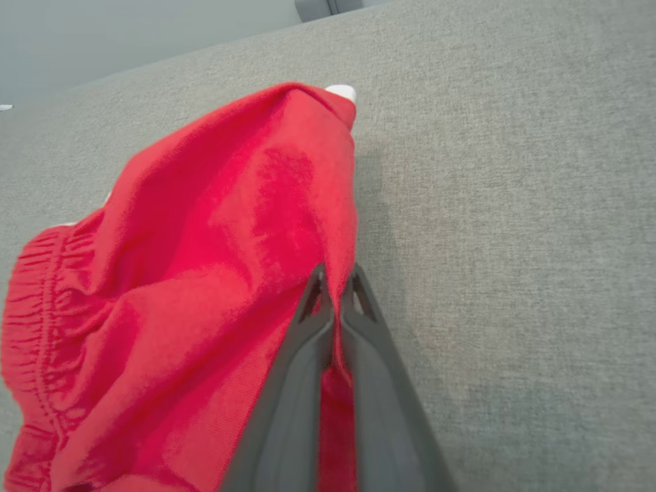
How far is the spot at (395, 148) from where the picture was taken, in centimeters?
The camera sees the spot at (395, 148) at a depth of 16.8 centimeters.
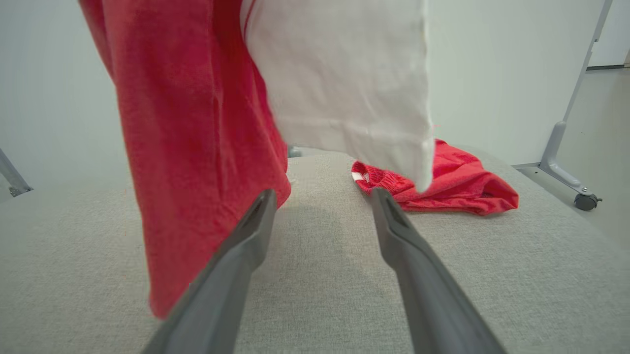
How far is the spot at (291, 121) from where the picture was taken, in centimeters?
The camera sees the spot at (291, 121) at a depth of 13.8 centimeters.
